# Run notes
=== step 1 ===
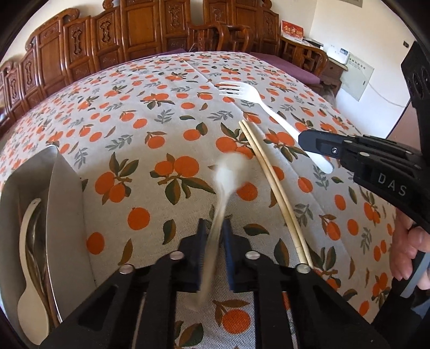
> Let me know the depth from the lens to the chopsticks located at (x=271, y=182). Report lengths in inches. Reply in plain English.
It's roughly 6.2 in from the lens.
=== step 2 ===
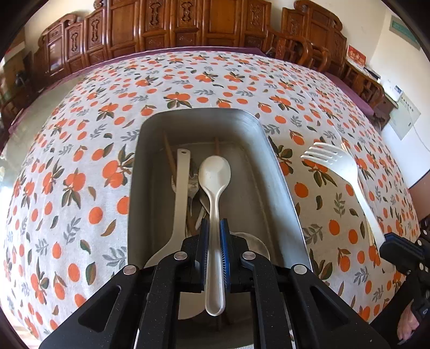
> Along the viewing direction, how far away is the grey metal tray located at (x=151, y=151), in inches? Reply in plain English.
Roughly 6.7 in from the viewpoint.
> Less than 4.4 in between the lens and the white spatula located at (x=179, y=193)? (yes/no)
no
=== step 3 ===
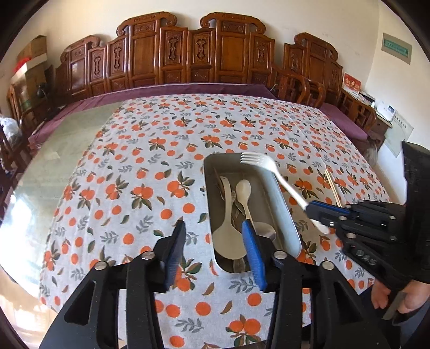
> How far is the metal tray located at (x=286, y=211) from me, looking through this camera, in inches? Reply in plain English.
9.2 in or so.
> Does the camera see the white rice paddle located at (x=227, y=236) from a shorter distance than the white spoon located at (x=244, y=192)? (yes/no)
yes
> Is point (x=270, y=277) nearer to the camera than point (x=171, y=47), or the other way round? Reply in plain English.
Point (x=270, y=277) is closer.
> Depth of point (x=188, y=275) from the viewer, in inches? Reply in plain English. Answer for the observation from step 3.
Roughly 8.3 in from the viewpoint.
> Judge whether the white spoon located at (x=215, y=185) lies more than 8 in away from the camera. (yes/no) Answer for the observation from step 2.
no
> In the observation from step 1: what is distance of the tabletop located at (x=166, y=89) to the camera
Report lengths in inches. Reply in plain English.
Its depth is about 10.2 in.
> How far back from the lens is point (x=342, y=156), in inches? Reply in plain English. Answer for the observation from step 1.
Looks like 3.6 in.
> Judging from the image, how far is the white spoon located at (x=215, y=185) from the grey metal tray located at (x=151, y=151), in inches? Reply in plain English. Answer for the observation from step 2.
Roughly 3.2 in.
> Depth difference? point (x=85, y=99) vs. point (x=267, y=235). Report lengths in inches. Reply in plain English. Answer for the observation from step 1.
4.7 in more distance.
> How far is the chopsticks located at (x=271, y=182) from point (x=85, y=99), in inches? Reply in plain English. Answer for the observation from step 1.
That's roughly 15.8 in.
